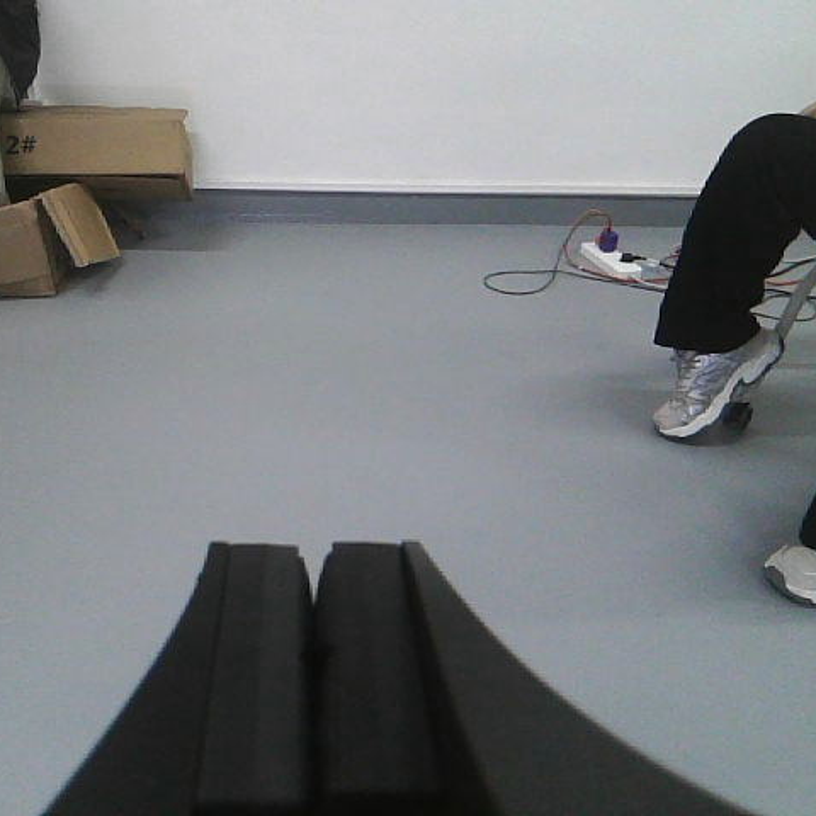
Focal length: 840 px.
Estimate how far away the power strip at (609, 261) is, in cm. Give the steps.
Real span ≈ 19.2 cm
Edge pixels: (580, 251), (641, 273)
Apparent span = sqrt((641 - 580)^2 + (273 - 251)^2) = 65 px
Depth = focal length * real span / apparent span = 840 * 19.2 / 65 = 248.1 cm
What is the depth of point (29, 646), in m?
1.25
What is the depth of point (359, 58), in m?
2.46
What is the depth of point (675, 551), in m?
1.46
